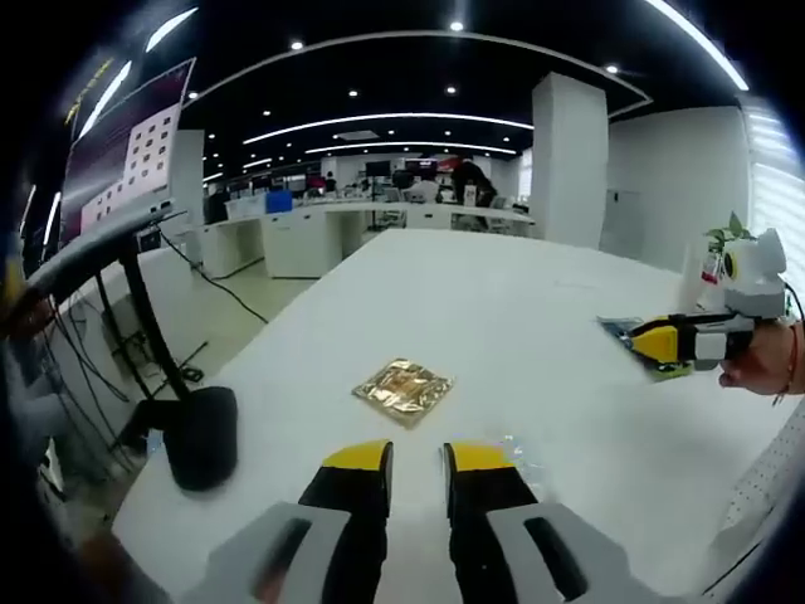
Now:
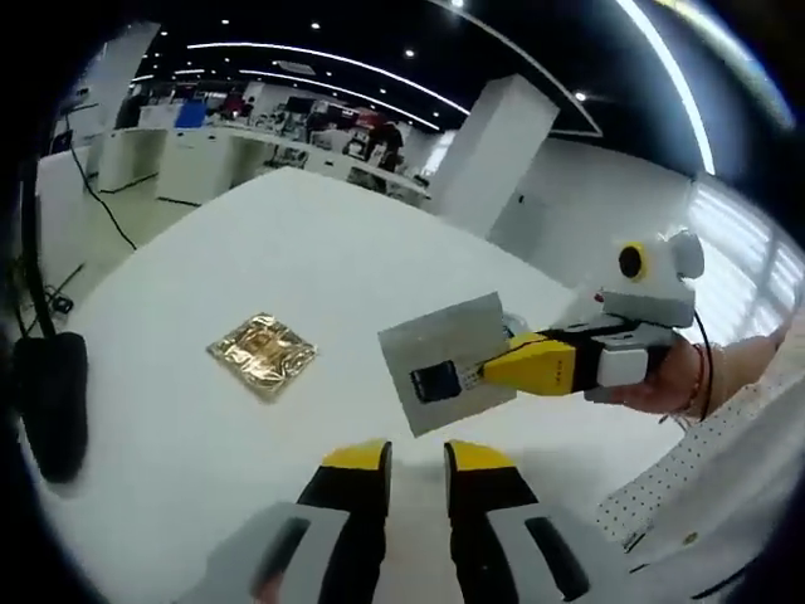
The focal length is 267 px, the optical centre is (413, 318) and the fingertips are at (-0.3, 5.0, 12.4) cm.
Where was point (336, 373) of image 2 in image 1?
[471, 400]
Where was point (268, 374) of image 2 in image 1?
[408, 406]
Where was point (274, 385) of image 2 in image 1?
[415, 415]
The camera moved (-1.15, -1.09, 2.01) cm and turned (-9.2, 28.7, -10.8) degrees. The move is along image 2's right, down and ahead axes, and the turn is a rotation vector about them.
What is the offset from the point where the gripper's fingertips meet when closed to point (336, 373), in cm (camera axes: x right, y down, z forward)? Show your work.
Match in image 1: (471, 400)
Lens distortion: small
Corrected for the turn = (471, 400) rotated by (9.2, -28.7, 10.8) degrees = (322, 353)
Disparity in y = 353 - 373 = -20 px
Pixels from centre = 353 - 318 = 35 px
Depth = (focal length * move down - pixels from centre * move ahead) / disparity = (267 * (-1.09) - 35 * 2.01) / (-20) = (-291.03 - 70.35) / (-20) = -361.38 / (-20) = 18.1 cm
Right of the camera ≈ -5.5 cm
Down from the camera ≈ 3.8 cm
Offset = (right, down, depth) - fingertips = (-5.5, 3.8, 18.1) - (-0.3, 5.0, 12.4) = (-5.2, -1.2, 5.7) cm
Between the fingers? no
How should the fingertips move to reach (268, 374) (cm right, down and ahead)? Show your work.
Match in image 1: (408, 406)
Lens distortion: too large to triangulate
Estimated depth ≈ 15.3 cm
Right of the camera ≈ -9.5 cm
Down from the camera ≈ 3.6 cm
Offset = (right, down, depth) - fingertips = (-9.5, 3.6, 15.3) - (-0.3, 5.0, 12.4) = (-9.2, -1.4, 2.9) cm
Between the fingers? no
